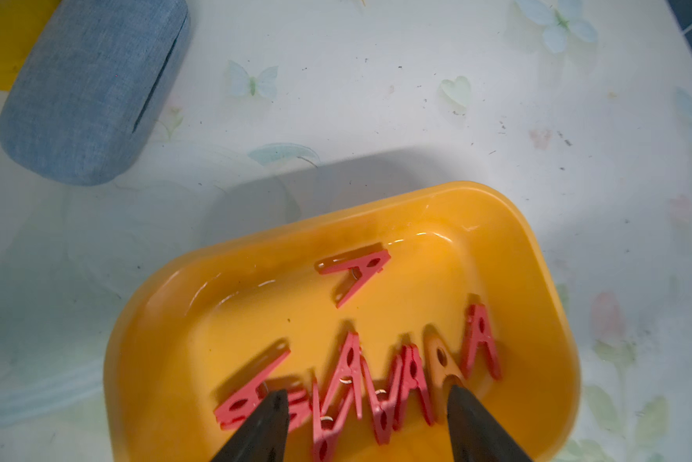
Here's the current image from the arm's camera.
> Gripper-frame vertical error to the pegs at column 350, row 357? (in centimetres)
down by 7.1 centimetres
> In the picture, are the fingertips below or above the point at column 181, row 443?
above
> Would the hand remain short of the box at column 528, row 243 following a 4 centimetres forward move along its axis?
yes
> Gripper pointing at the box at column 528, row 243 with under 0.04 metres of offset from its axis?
no
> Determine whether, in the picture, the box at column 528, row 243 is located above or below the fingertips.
above
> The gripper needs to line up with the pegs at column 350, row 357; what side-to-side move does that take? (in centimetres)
left by 1.3 centimetres
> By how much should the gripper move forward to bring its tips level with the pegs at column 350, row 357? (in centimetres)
approx. 7.5 centimetres
